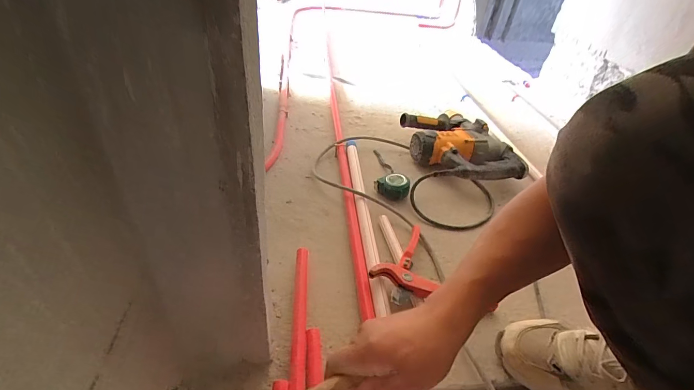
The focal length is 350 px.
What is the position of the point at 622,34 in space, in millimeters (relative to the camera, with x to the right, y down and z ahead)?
(828, -481, 1049)

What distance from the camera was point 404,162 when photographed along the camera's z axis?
90.9 centimetres

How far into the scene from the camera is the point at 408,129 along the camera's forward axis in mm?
1003

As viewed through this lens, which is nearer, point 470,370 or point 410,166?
point 470,370

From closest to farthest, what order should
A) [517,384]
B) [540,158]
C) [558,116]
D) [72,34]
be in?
[72,34] < [517,384] < [540,158] < [558,116]

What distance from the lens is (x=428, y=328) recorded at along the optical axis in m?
0.34

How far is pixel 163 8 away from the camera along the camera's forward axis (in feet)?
0.68

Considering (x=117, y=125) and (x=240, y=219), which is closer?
(x=117, y=125)

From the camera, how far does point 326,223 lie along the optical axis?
2.297 ft

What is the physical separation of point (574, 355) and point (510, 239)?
0.20m

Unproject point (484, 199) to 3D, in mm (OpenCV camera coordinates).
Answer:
(307, 11, 781)

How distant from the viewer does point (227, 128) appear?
0.25 m

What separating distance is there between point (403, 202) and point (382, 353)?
45.7cm

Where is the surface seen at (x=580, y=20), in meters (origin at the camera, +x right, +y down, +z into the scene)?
(0.844, -0.629, 1.263)

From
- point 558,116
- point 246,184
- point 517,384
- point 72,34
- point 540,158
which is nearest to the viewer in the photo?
point 72,34

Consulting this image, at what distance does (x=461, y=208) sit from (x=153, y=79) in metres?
0.67

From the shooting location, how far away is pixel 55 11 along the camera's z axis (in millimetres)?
197

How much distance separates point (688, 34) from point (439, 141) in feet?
2.34

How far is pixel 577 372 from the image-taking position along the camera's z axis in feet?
1.45

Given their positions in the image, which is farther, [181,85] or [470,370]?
[470,370]

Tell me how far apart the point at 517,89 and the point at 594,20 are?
1.185 ft

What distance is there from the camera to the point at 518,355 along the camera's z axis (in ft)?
1.58

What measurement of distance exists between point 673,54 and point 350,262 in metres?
1.05
